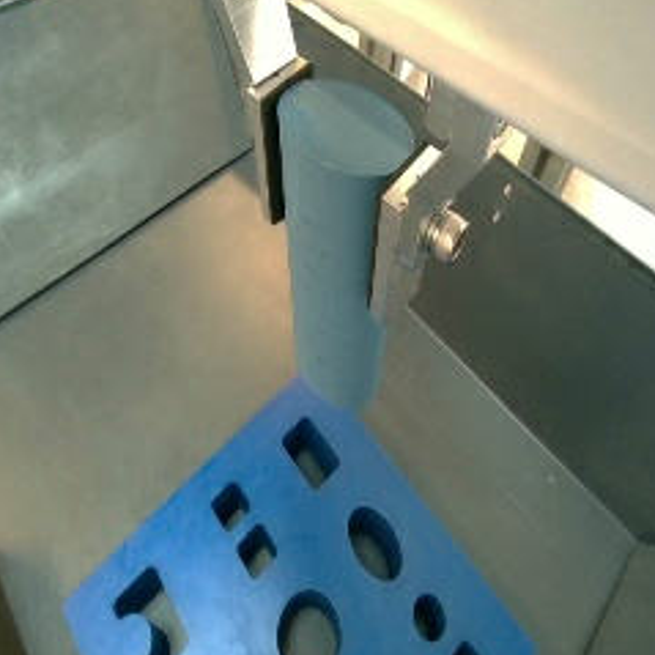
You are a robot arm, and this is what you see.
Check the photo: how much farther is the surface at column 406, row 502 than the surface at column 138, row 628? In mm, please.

50

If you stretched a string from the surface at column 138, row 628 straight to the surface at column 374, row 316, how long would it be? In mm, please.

252

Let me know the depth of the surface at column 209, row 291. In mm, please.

475

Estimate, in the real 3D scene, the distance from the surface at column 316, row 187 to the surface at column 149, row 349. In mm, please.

368

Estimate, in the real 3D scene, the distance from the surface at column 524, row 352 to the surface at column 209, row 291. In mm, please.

324

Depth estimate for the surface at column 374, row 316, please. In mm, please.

139

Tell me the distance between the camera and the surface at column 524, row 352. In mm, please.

386

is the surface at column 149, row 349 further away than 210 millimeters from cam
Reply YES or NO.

YES

